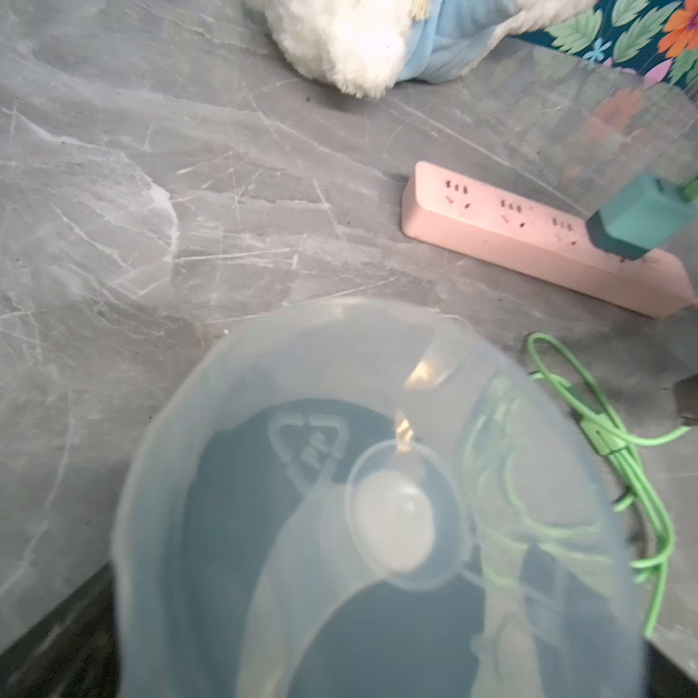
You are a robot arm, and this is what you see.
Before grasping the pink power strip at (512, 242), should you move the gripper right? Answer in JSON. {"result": true}
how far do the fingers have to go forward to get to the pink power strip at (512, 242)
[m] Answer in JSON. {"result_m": 0.205}
